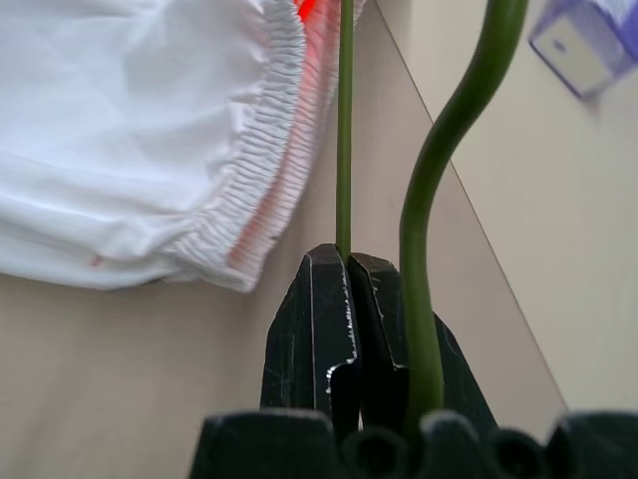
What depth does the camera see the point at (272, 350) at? 0.063 metres or so.
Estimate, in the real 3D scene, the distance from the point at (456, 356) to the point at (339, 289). I'd say 0.022 metres.
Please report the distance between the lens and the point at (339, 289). It's 0.070 metres away.
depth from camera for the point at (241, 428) It's roughly 0.049 metres from the lens.
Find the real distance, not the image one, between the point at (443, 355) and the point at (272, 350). They're about 0.027 metres apart.
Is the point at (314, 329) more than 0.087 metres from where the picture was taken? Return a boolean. false
